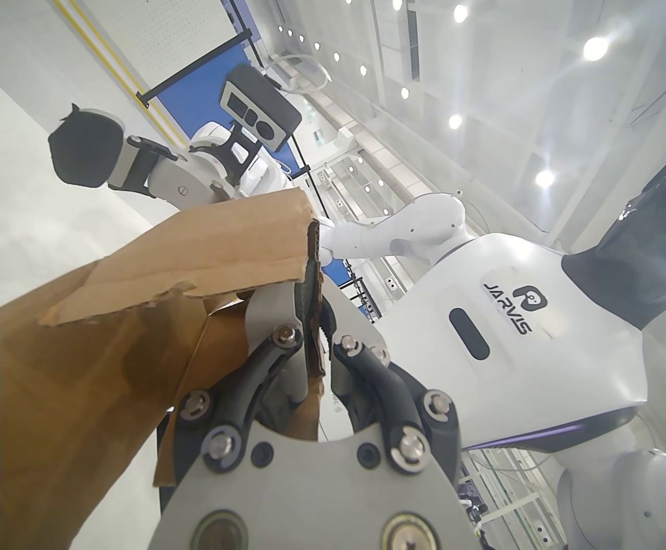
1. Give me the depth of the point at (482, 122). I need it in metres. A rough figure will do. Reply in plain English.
3.9 meters, roughly.
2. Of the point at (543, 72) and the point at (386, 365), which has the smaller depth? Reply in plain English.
the point at (386, 365)
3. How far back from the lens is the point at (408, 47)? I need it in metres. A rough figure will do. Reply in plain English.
The depth is 4.2 meters.
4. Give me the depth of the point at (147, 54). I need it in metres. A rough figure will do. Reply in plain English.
About 1.9 meters from the camera.
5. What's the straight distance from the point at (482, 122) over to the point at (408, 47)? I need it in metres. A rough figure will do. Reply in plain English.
I get 1.9 meters.
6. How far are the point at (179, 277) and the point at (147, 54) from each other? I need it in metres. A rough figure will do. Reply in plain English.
The distance is about 3.0 meters.
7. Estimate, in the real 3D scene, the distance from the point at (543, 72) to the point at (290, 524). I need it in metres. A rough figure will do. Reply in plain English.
I'd say 4.8 meters.
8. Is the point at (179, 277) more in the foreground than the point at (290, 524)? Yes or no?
no
